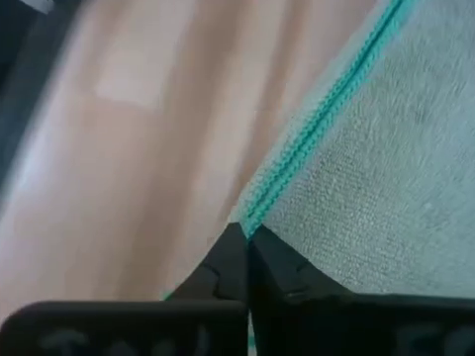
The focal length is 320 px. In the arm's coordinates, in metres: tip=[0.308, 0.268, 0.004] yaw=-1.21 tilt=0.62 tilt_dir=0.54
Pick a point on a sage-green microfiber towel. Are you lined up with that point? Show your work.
Sage-green microfiber towel: at (386, 187)
Spot straight below the gripper: (240, 237)
Error right in the image ≈ 0.058 m
Error up in the image ≈ 0.020 m
Image right, in the arm's axes = (cos(yaw), sin(yaw)) = (cos(-1.21), sin(-1.21)) = (0.353, -0.936)
Image up, in the arm's axes = (-sin(yaw), cos(yaw)) = (0.936, 0.353)
Move = error right * image right + error up * image up = 0.058 * (0.353, -0.936) + 0.020 * (0.936, 0.353) = (0.039, -0.047) m
New position = tip + move = (0.308, 0.268) + (0.039, -0.047) = (0.347, 0.221) m
Distance to move = sqrt(0.039^2 + (-0.047)^2) = 0.061 m
Lined up (within 0.02 m)? 0.061 >= 0.02, so no
